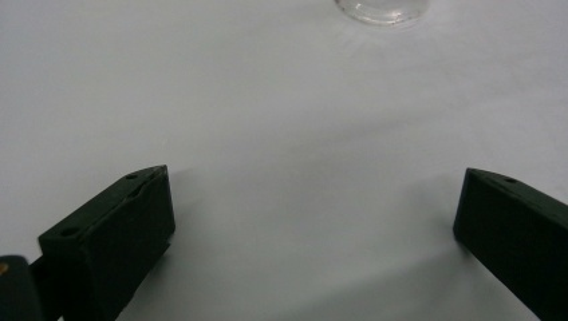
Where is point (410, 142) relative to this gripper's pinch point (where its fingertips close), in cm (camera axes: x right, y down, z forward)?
(4.0, -1.5, 0.1)

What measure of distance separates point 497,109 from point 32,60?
212mm

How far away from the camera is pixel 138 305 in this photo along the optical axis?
0.09m

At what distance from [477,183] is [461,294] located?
0.04 metres

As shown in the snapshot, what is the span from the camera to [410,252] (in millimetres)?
96

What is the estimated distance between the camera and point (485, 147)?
0.11 meters

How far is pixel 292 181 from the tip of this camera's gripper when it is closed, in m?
0.008

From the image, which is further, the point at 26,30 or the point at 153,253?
the point at 26,30

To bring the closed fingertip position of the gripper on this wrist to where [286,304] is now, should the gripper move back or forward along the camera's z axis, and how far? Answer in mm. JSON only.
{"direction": "back", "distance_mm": 24}

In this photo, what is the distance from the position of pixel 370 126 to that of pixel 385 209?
35 mm

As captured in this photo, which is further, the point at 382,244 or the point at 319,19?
the point at 319,19

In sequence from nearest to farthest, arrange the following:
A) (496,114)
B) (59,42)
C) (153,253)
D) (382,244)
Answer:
(153,253) < (382,244) < (496,114) < (59,42)

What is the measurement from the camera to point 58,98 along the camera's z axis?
0.13 meters

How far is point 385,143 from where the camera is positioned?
0.12 metres

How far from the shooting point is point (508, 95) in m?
0.12

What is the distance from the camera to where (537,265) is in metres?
0.06

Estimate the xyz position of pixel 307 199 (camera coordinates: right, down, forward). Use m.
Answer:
(0.008, 0.014, 0.105)

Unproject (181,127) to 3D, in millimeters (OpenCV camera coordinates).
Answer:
(-42, -14, 119)

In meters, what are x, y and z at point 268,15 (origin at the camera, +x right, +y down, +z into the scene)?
(-0.008, -0.075, 0.149)

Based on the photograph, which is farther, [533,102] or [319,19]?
[319,19]

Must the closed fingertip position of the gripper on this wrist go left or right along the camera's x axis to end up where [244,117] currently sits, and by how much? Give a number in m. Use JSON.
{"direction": "left", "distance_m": 0.026}

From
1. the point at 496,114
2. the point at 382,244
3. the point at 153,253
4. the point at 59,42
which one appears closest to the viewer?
the point at 153,253

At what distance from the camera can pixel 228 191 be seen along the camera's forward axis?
10.7cm

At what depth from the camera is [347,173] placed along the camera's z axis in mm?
109

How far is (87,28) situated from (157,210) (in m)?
0.12

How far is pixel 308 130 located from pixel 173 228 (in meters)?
0.06
